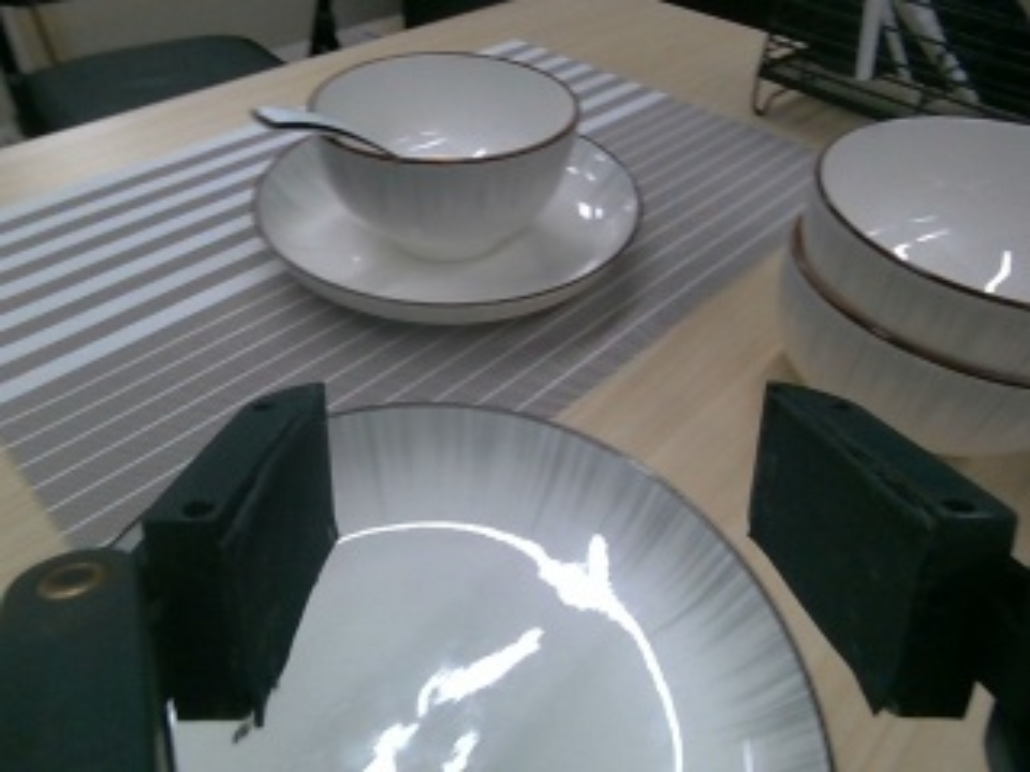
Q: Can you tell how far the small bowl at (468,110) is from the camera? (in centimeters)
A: 34.7 cm or so.
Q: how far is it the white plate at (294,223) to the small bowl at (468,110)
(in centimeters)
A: roughly 10.3 cm
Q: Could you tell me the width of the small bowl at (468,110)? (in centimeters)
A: About 9.9 cm, judging by the image.
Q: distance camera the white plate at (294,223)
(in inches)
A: 13.3 in or so.
